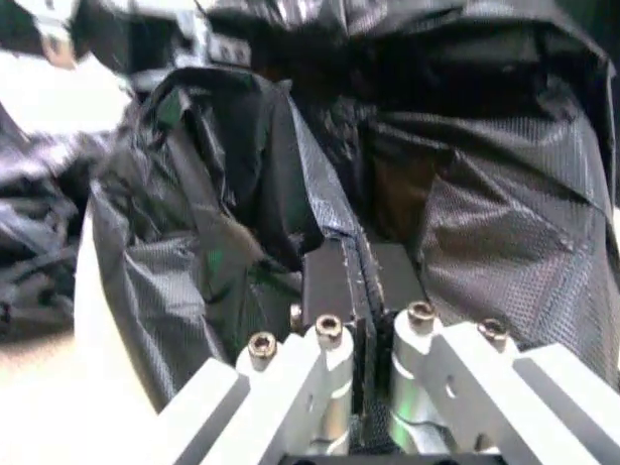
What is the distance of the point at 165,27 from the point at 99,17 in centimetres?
3.5

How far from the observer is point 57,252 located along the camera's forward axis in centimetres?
55.3

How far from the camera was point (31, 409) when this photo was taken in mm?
438

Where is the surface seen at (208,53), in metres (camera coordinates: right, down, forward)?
(-0.071, -0.093, 0.226)

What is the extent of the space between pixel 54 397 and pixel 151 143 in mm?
456

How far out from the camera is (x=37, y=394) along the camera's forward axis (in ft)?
1.485

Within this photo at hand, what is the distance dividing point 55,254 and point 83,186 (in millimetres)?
166

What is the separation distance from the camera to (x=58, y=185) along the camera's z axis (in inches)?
25.32

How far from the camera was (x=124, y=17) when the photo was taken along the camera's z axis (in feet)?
0.577

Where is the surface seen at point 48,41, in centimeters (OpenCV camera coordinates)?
(-14.1, -7.7, 17.4)

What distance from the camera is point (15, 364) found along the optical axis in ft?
1.556

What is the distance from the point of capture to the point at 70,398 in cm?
46.3

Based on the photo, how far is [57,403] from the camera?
0.453 metres

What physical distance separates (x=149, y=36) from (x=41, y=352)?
502 mm

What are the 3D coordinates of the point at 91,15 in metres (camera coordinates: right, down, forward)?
(-0.119, -0.089, 0.176)

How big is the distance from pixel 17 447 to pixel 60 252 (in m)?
0.242

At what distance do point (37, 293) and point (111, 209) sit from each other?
49.2cm

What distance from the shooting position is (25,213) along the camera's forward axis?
0.566 metres
